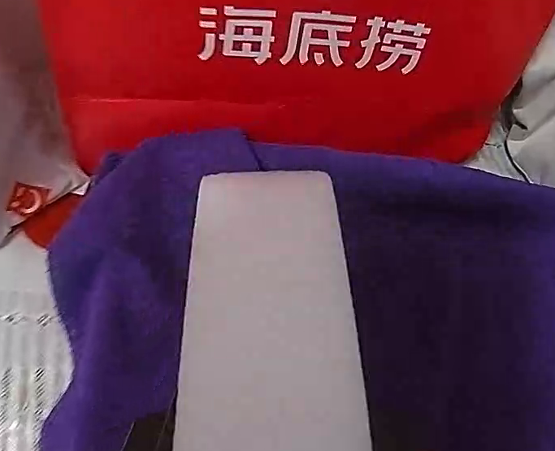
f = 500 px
The camera sees the surface at (x=441, y=242) at a depth of 10 inches.
The camera sees the surface at (x=448, y=82) at a depth of 9 inches.
The camera sees the surface at (x=392, y=122) at a depth of 9 inches.
The camera sees the surface at (x=395, y=52) at a depth of 8 inches.
The camera sees the surface at (x=509, y=349) at a depth of 9 inches.
The camera sees the surface at (x=115, y=309) at a depth of 7 inches.
